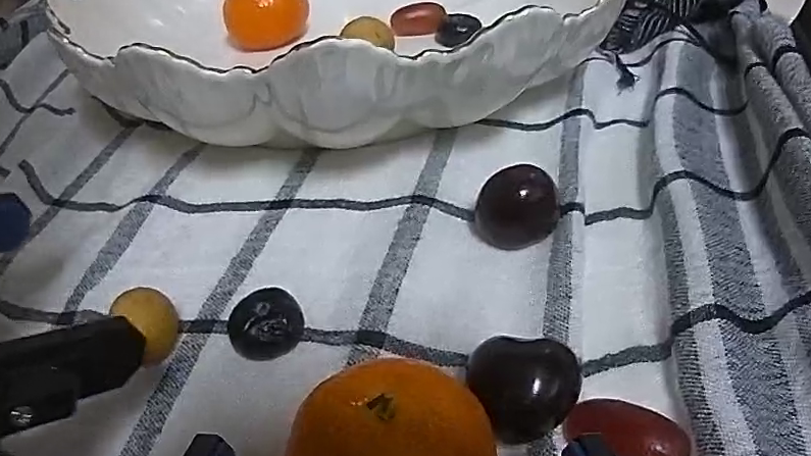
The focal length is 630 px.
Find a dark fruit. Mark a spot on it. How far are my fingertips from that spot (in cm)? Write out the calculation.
Where the fingertips would meet: at (403, 446), depth ≈ 12.9 cm
Dark fruit: at (527, 384), depth ≈ 14.6 cm
Forward = object depth - fingertip depth = 14.6 - 12.9 = 1.7 cm
Right of the fingertips ≈ 3.0 cm
Down from the fingertips ≈ -1.0 cm
Straight-line distance = sqrt(forward^2 + right^2 + down^2) = sqrt(1.7^2 + 3.0^2 + (-1.0)^2) = 3.6 cm
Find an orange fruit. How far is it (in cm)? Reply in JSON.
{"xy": [391, 448], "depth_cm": 12.1}
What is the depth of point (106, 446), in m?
0.161
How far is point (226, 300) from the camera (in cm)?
19.8
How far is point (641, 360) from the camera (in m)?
0.171
